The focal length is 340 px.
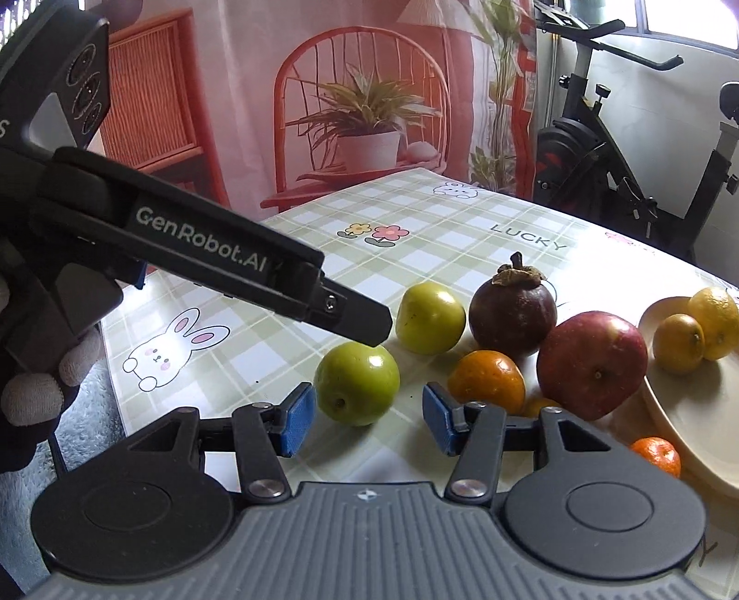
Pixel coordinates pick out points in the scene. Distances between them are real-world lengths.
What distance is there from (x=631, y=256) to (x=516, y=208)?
0.583 feet

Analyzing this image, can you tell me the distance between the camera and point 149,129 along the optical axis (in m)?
0.47

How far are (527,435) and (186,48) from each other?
2.295 ft

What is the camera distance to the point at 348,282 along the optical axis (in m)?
0.31

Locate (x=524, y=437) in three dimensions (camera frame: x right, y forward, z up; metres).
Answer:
(0.045, 0.086, -0.038)

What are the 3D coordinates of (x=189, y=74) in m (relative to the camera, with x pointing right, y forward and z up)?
(-0.317, 0.452, 0.411)

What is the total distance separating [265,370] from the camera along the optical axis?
22.9 centimetres

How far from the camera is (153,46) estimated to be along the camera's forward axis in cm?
38.7

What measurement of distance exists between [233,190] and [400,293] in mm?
479

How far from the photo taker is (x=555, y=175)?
1.07 m

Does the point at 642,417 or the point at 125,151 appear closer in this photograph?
the point at 642,417

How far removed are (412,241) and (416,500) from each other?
1.086 ft

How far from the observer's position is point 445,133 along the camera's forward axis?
73.8 cm

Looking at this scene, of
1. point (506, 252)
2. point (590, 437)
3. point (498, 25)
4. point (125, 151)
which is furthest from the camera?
point (498, 25)

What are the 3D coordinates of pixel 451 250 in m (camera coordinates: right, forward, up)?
(0.087, 0.345, 0.056)

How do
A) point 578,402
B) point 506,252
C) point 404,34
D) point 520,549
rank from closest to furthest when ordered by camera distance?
point 520,549 → point 578,402 → point 506,252 → point 404,34

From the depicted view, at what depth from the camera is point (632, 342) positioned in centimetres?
13.8

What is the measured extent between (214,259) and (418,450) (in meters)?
0.14

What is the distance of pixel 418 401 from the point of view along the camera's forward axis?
0.648 feet

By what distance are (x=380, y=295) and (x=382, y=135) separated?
1.711ft

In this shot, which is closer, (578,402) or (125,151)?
(578,402)

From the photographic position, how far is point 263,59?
19.88 inches

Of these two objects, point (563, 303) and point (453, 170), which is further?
point (453, 170)
